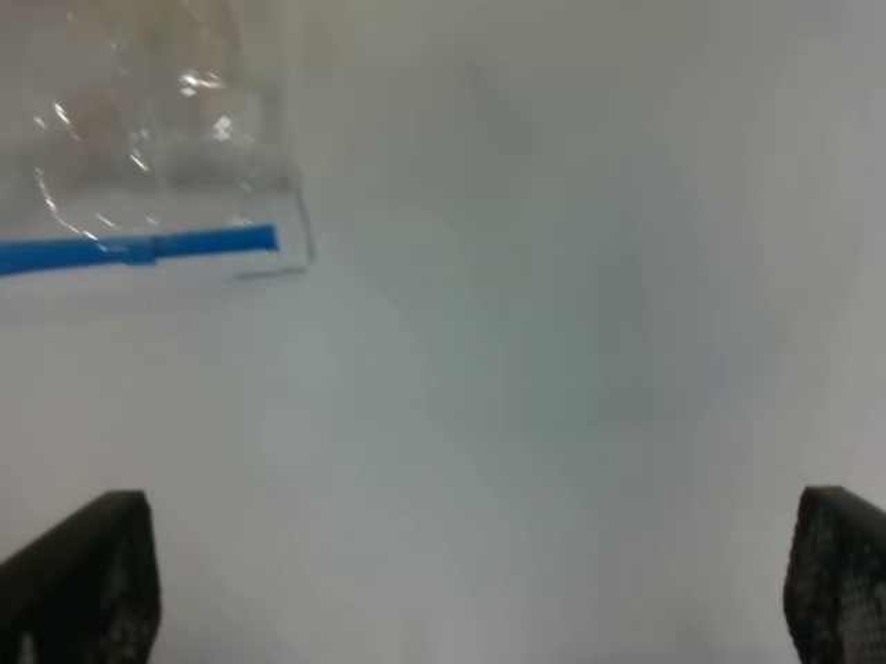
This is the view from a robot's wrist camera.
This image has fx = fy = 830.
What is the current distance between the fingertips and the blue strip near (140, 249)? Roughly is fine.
I'd put it at 25 centimetres.
